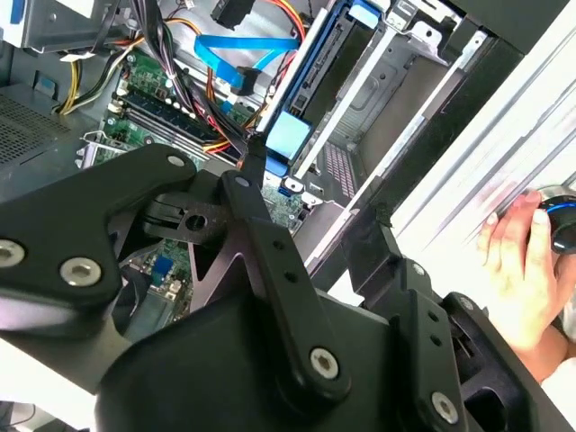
Of the pair pixel (107, 199) and pixel (504, 44), the one farther out is pixel (504, 44).
Between pixel (393, 280) and pixel (139, 240), the one lying at greater depth is pixel (393, 280).
The estimated depth of pixel (257, 389) from the camera is sixty-one millimetres.
The distance from the camera to pixel (390, 344) comes out to eighty-five millimetres.
Looking through the camera, pixel (415, 267) is about one hundred nineteen millimetres away.
